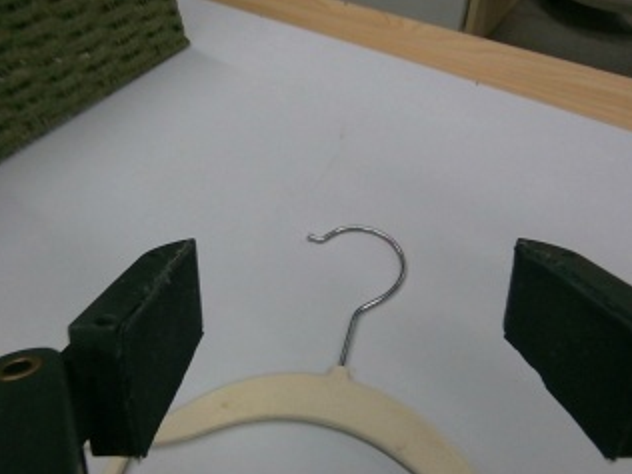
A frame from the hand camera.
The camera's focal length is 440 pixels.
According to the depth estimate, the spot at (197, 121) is twenty-nine centimetres from the camera.
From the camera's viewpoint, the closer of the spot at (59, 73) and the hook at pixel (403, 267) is the hook at pixel (403, 267).
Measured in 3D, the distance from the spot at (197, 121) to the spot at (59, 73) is nine centimetres.
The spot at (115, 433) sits seven centimetres from the camera.
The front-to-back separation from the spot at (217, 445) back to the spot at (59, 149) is twelve centimetres.
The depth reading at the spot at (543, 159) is twenty-five centimetres.
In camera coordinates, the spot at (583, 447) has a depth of sixteen centimetres.
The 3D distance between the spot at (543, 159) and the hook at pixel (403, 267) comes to eleven centimetres.
